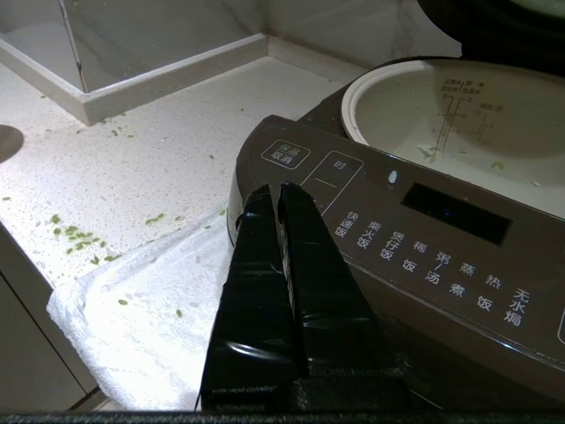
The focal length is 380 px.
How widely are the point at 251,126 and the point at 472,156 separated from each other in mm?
315

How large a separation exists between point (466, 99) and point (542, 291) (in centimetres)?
29.9

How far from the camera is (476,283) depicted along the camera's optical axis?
0.491 feet

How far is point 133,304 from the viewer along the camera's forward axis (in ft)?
1.109

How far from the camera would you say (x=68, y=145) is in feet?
1.696

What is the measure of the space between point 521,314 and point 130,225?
0.378 metres

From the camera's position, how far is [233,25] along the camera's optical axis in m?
0.715

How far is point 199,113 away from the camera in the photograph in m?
0.609

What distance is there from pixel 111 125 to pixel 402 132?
421 mm

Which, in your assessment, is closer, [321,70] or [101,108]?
[101,108]

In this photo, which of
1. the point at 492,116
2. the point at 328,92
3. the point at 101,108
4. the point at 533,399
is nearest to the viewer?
the point at 533,399

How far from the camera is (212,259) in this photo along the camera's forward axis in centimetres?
38.3

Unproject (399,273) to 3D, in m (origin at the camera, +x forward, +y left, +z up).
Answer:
(0.153, -0.045, -0.024)

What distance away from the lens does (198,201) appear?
17.96 inches

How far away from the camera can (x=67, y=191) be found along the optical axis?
449mm

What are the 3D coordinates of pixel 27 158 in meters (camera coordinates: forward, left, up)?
(0.490, 0.351, 0.074)

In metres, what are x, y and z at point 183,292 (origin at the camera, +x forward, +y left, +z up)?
(0.351, 0.095, -0.077)

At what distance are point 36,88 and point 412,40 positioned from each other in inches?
25.16

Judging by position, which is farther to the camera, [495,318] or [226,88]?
[226,88]

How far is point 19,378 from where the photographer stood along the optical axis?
0.749 metres

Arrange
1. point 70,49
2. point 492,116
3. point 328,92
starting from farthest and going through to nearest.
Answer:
point 328,92 → point 70,49 → point 492,116

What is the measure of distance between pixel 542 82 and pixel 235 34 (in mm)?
542

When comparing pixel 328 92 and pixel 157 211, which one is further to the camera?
pixel 328 92
